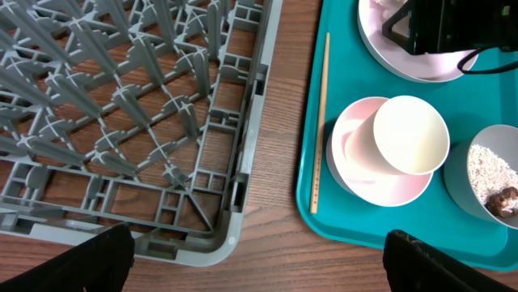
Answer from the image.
> How far past the fingertips, in the pointing direction, is the white cup?
The approach-axis offset between the TCP and the white cup is 14.4 centimeters.
> Going 71 centimeters along the direction the fingers point: short of the tray at 473,100 still? (Y/N)
N
> What is the separation between the fingertips and the pink bowl at 389,191?
Right now, the pink bowl at 389,191 is 23.8 centimeters from the gripper tips.
> distance gripper fingertips→the grey bowl at 497,137?
The distance from the fingertips to the grey bowl at 497,137 is 38.2 centimeters.
